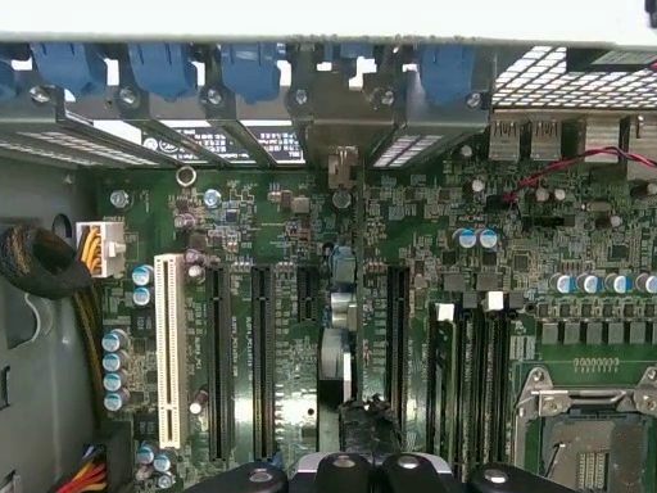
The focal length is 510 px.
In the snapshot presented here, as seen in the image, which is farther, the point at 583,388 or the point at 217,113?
the point at 583,388

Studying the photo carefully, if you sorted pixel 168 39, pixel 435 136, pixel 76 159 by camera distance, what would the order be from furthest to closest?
pixel 76 159, pixel 435 136, pixel 168 39

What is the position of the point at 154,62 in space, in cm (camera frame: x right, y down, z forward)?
(-3.6, -3.8, 10.6)

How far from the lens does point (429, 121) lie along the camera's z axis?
0.12 meters

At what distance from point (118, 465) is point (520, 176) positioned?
219 mm

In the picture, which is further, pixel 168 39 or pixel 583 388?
pixel 583 388

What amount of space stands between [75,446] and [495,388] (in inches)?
7.51

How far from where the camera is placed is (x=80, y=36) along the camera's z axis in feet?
0.27

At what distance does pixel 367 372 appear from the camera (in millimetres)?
231

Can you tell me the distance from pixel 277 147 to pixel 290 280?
0.08 meters

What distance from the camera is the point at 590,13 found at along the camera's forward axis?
7.9cm

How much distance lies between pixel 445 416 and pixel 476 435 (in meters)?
0.02

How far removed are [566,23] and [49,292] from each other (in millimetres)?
171

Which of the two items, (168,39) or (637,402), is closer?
(168,39)

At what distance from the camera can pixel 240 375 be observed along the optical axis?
232 mm

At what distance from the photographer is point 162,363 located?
0.22 meters

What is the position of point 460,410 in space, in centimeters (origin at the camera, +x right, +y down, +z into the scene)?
(6.2, 7.7, 23.2)

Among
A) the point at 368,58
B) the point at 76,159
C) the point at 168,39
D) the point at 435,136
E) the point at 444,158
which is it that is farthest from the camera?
the point at 444,158

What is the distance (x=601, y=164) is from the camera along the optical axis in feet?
0.68

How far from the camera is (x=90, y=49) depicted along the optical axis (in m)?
0.11

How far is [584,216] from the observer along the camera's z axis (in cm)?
23.0

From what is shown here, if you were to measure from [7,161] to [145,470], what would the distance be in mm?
145

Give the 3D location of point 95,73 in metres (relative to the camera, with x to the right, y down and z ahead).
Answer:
(-0.050, -0.037, 0.110)
